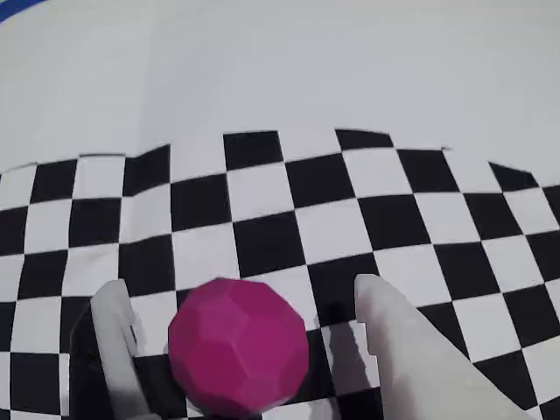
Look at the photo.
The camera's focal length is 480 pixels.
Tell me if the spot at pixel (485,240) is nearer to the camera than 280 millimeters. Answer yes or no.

Yes.

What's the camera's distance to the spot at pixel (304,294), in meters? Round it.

Around 0.13 meters.

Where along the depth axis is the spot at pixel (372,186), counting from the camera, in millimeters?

Around 157 millimeters.

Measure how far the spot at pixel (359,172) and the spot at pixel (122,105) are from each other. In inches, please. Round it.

Around 4 inches.

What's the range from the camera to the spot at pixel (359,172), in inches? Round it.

Around 6 inches.

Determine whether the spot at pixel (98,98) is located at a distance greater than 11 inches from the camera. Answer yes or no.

No.

